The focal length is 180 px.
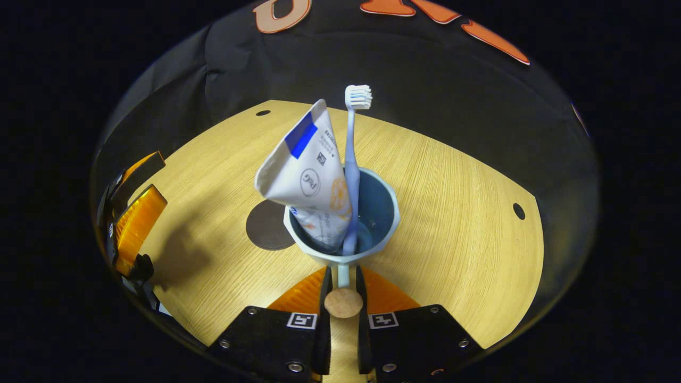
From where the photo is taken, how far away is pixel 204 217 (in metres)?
0.20

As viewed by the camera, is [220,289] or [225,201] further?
[225,201]

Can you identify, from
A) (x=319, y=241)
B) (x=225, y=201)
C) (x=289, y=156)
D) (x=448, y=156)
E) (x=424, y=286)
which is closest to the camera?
(x=289, y=156)

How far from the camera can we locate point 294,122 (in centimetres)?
38.3

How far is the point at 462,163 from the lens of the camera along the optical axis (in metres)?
0.31

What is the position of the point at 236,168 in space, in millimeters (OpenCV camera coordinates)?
(-198, -59, 275)

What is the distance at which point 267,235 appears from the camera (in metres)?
0.19

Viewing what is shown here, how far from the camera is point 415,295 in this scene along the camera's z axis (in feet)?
0.49

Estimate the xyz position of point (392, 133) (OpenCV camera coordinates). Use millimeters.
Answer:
(122, -169, 373)

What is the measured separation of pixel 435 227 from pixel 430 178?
0.360ft

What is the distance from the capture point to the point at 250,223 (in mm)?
200

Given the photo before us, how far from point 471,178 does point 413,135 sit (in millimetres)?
187

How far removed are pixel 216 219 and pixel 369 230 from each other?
0.22m

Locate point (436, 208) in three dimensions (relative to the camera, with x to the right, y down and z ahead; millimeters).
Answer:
(146, 21, 233)

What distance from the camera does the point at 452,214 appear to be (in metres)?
0.23

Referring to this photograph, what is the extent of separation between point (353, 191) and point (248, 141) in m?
0.34

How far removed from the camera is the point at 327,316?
2.85 inches

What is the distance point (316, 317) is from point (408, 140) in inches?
15.78

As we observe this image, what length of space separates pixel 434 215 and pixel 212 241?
322 mm

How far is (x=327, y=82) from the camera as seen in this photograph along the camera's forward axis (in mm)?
360

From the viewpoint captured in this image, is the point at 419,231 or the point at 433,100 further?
the point at 433,100

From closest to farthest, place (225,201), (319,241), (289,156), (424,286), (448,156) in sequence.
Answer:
(289,156)
(319,241)
(424,286)
(225,201)
(448,156)

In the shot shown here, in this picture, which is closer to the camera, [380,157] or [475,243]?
[475,243]
